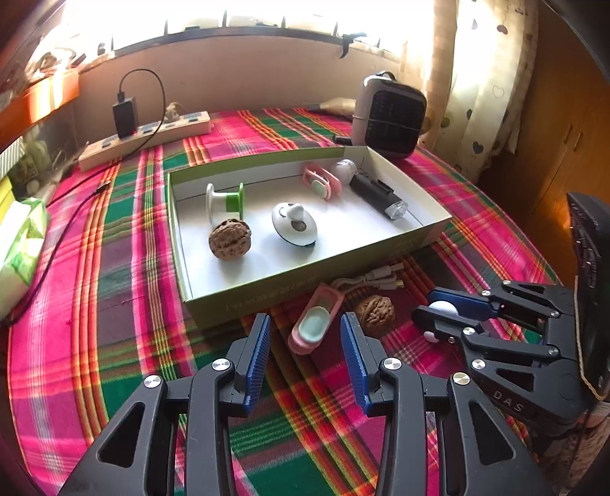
Let me know the length of the pink clip at (316, 176).
about 0.046 m
Which is farther from the spot the photo was taken from, the wrinkled walnut at (229, 240) or the box at (357, 238)?
the box
how far away is the pink clip at (316, 176) from the camera in this shot
about 0.233 m
Let me check the distance from the wrinkled walnut at (229, 240) to the pink clip at (316, 176).
about 0.124 m
